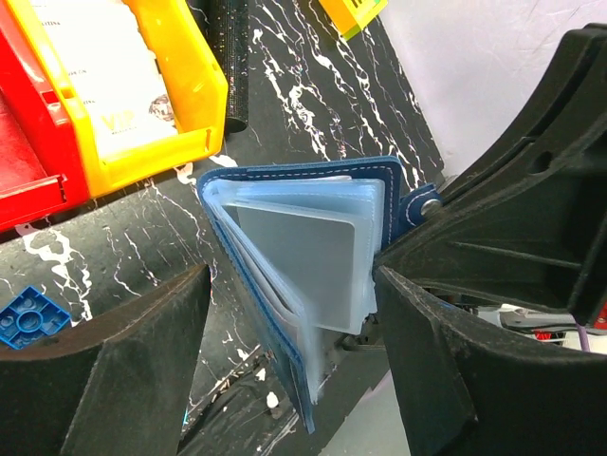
depth from camera for pixel x=442, y=304
Approx. 4.0 in

depth from camera for pixel x=122, y=374
Approx. 2.9 in

depth from camera for pixel x=526, y=18
Approx. 19.2 in

depth from camera for pixel x=110, y=273
Approx. 11.6 in

depth from camera for pixel x=183, y=58
Approx. 11.9 in

depth from camera for pixel x=404, y=67
Approx. 24.1 in

how far is it pixel x=442, y=304 to pixel x=122, y=374
Approx. 3.2 in

